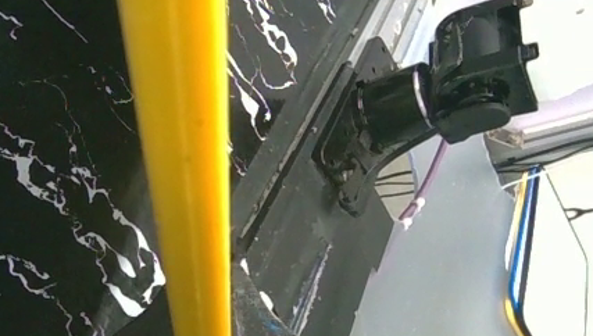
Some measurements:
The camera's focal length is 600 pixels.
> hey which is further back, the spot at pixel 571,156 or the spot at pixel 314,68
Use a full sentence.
Of the spot at pixel 571,156 and the spot at pixel 314,68, the camera is farther from the spot at pixel 571,156.
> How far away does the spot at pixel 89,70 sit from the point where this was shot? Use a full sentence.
Relative to the camera, the spot at pixel 89,70 sits at a depth of 12.3 in.
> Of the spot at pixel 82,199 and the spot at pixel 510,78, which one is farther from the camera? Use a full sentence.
Between the spot at pixel 510,78 and the spot at pixel 82,199, the greater distance from the camera belongs to the spot at pixel 510,78.
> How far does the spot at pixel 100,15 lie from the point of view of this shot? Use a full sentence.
In camera coordinates, the spot at pixel 100,15 has a depth of 13.0 in.
